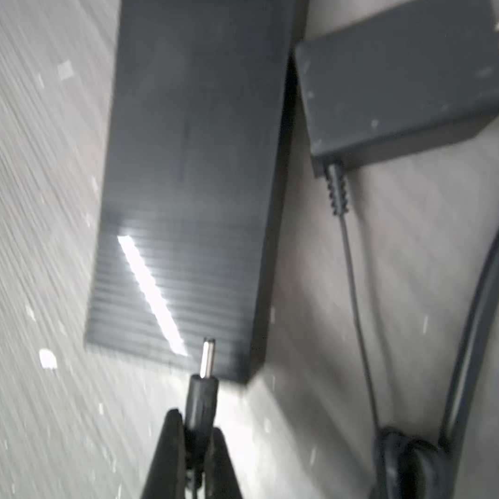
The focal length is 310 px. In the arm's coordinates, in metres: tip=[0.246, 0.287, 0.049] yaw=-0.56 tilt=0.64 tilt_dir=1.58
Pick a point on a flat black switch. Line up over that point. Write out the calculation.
Flat black switch: at (193, 149)
Where the gripper would land: (238, 401)
Error right in the image ≈ -0.008 m
Error up in the image ≈ 0.088 m
Image right, in the arm's axes = (cos(yaw), sin(yaw)) = (cos(-0.56), sin(-0.56)) = (0.847, -0.531)
Image up, in the arm's axes = (-sin(yaw), cos(yaw)) = (0.531, 0.847)
Move = error right × image right + error up × image up = -0.008 × (0.847, -0.531) + 0.088 × (0.531, 0.847) = (0.040, 0.079) m
Goal = tip + move = (0.246, 0.287) + (0.040, 0.079) = (0.286, 0.366) m
Length of the move = √(0.040² + 0.079²) = 0.089 m
Lined up before the move (within 0.02 m)? 0.089 ≥ 0.02, so no
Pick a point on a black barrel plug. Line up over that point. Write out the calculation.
Black barrel plug: at (204, 388)
Where the gripper would land: (238, 401)
Error right in the image ≈ 0.005 m, after correcting for the viewing angle (in raw pixels, the point is left of the landing spot)
Error up in the image ≈ 0.020 m
Image right, in the arm's axes = (cos(yaw), sin(yaw)) = (cos(-0.56), sin(-0.56)) = (0.847, -0.531)
Image up, in the arm's axes = (-sin(yaw), cos(yaw)) = (0.531, 0.847)
Move = error right × image right + error up × image up = 0.005 × (0.847, -0.531) + 0.020 × (0.531, 0.847) = (0.015, 0.014) m
Goal = tip + move = (0.246, 0.287) + (0.015, 0.014) = (0.261, 0.301) m
Length of the move = √(0.015² + 0.014²) = 0.021 m
Lined up before the move (within 0.02 m)? 0.021 ≥ 0.02, so no
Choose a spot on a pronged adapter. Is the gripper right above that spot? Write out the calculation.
Pronged adapter: at (402, 77)
Where the gripper would land: (238, 401)
Error right in the image ≈ 0.056 m
Error up in the image ≈ 0.097 m
Image right, in the arm's axes = (cos(yaw), sin(yaw)) = (cos(-0.56), sin(-0.56)) = (0.847, -0.531)
Image up, in the arm's axes = (-sin(yaw), cos(yaw)) = (0.531, 0.847)
Move = error right × image right + error up × image up = 0.056 × (0.847, -0.531) + 0.097 × (0.531, 0.847) = (0.099, 0.052) m
Goal = tip + move = (0.246, 0.287) + (0.099, 0.052) = (0.345, 0.339) m
Length of the move = √(0.099² + 0.052²) = 0.112 m
Lined up (within 0.02 m)? 0.112 ≥ 0.02, so no
